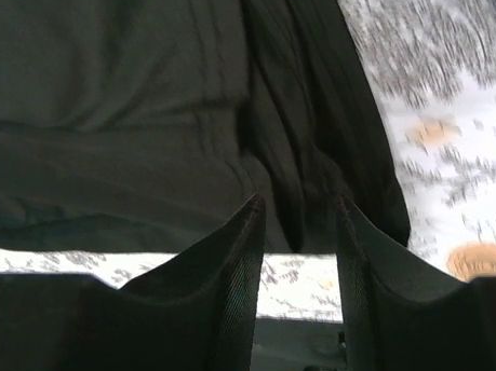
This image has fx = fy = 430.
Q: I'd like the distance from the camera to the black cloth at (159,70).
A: 0.167 metres
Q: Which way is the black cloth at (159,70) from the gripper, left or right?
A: Left
